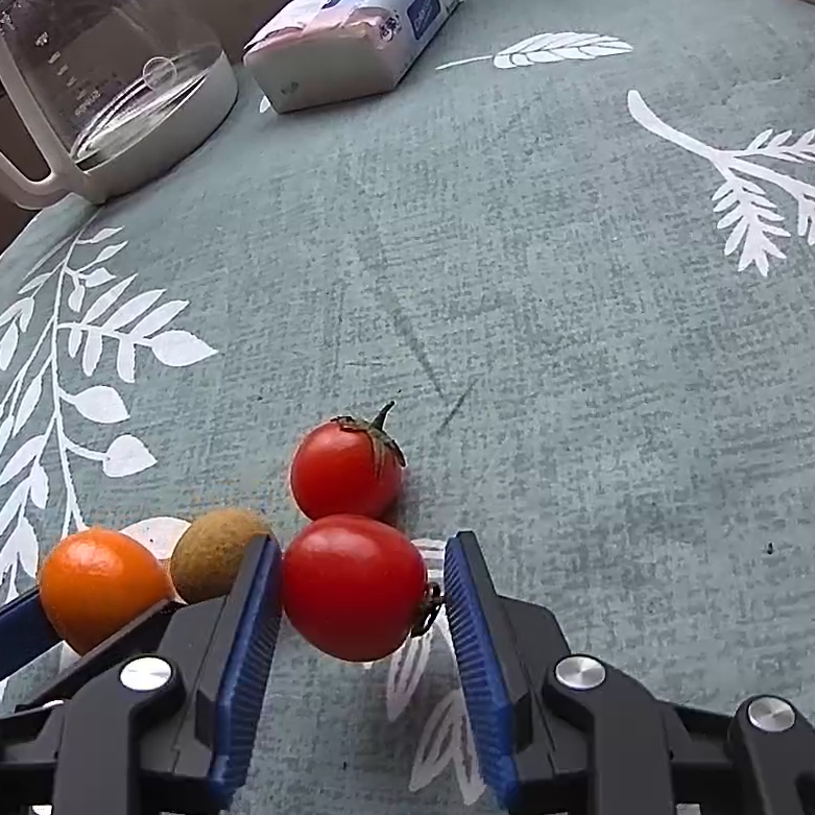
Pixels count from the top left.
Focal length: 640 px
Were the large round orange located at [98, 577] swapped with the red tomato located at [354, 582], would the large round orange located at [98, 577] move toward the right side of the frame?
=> yes
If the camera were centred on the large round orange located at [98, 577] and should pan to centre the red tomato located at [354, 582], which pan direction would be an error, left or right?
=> left
